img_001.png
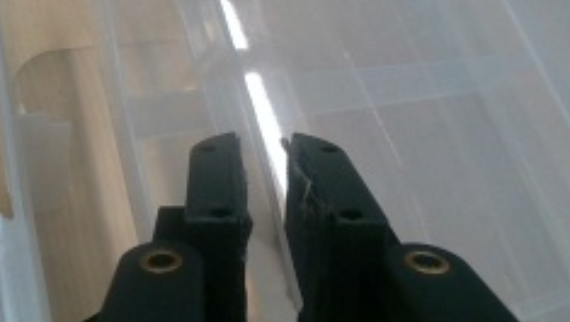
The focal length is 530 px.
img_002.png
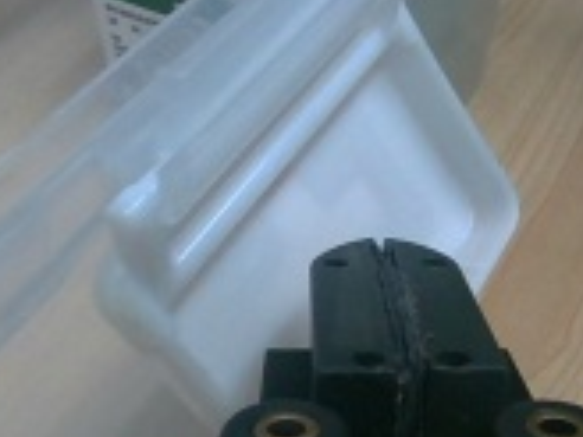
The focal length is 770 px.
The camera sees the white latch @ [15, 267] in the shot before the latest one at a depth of 6 inches.
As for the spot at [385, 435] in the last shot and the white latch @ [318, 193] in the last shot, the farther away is the white latch @ [318, 193] in the last shot.
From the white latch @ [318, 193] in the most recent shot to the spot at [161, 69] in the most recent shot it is 1 inch.
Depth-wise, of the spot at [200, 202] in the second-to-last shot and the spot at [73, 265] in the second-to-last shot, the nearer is the spot at [200, 202] in the second-to-last shot.
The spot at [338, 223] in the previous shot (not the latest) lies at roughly 3 inches from the camera.
